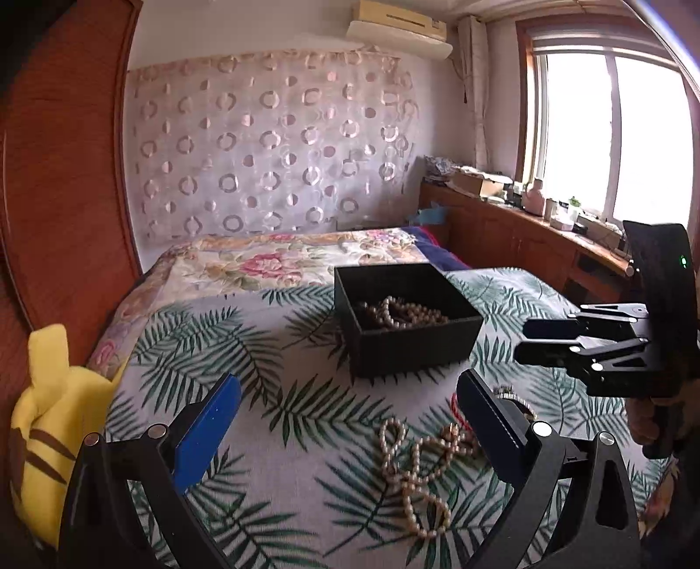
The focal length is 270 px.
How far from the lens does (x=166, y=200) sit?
1.61 metres

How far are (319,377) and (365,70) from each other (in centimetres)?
225.7

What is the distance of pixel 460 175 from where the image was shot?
5.644ft

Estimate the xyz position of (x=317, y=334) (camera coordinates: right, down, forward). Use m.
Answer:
(-0.036, 0.041, 0.300)

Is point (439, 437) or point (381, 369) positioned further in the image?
point (381, 369)

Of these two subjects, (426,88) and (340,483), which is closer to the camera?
(340,483)

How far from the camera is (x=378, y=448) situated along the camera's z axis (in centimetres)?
18.3

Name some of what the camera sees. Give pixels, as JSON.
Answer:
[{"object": "pearl strand", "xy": [411, 477]}, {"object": "black box", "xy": [409, 324]}]

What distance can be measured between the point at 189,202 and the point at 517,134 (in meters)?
2.55

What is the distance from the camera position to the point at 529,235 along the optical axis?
1.24 metres

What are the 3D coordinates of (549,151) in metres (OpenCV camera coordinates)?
(1.487, -1.095, 1.365)

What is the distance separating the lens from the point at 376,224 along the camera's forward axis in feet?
7.28

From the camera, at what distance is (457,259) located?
1.25 meters

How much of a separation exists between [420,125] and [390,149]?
37.1 centimetres

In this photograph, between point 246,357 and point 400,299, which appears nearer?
point 246,357

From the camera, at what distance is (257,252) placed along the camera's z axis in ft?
4.02

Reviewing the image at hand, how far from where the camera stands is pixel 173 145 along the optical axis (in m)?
1.43

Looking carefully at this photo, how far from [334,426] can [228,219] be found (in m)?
2.03
